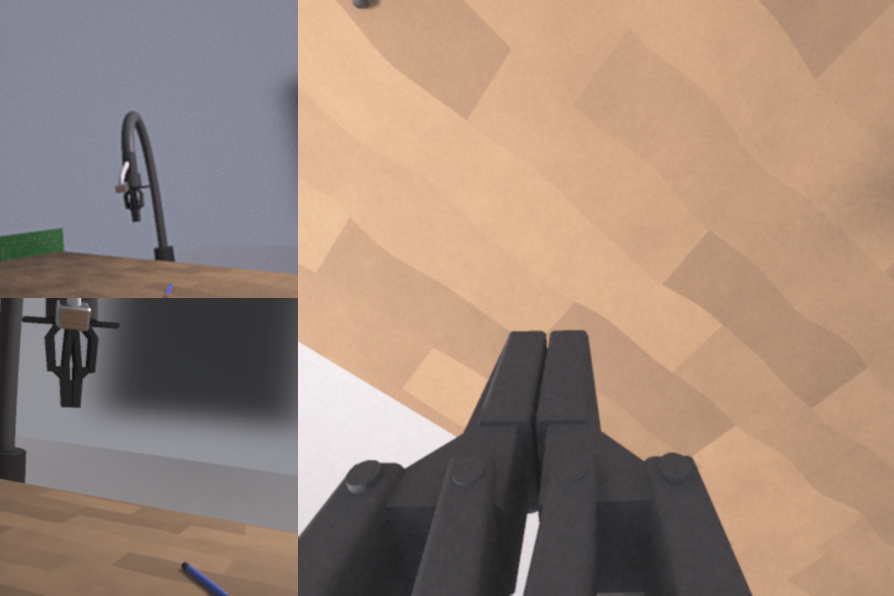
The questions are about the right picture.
Prompt: What's the depth of the surface at (870, 127) in this frame (mm)?
Response: 220 millimetres.

Prompt: how far away is the surface at (701, 326) from the camera in this shot
Answer in mm.
Response: 267 millimetres.

Prompt: Say the depth of the surface at (793, 389). Answer in mm.
Response: 286 millimetres.

Prompt: Estimate how far from the lens the surface at (429, 80) is. Answer in mm.
Response: 212 millimetres.

Prompt: How much distance separates the camera from the surface at (674, 237) (mm)?
Response: 244 millimetres.

